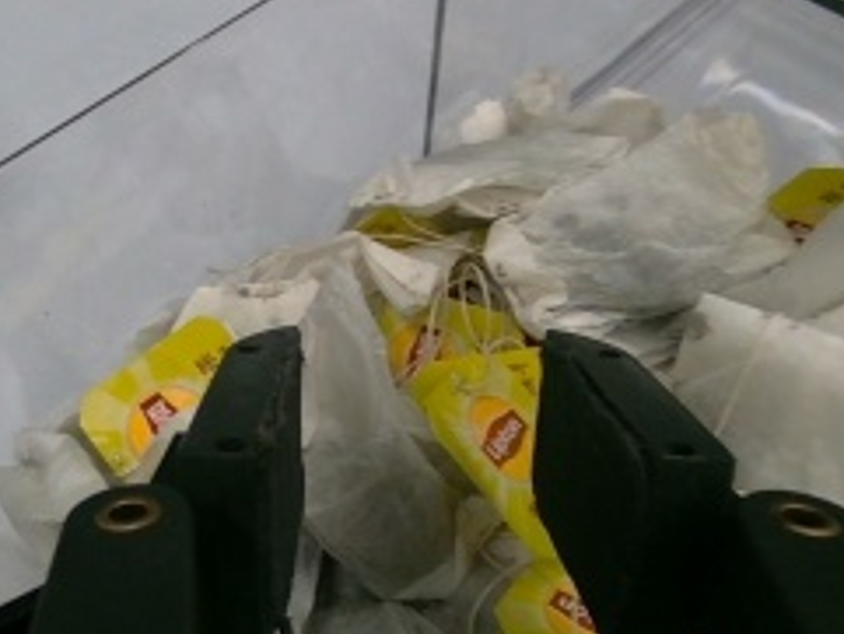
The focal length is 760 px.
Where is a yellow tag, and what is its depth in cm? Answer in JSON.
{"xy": [141, 397], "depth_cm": 13.5}
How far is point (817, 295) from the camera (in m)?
0.13
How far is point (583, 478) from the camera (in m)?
0.08
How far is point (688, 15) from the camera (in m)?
0.28
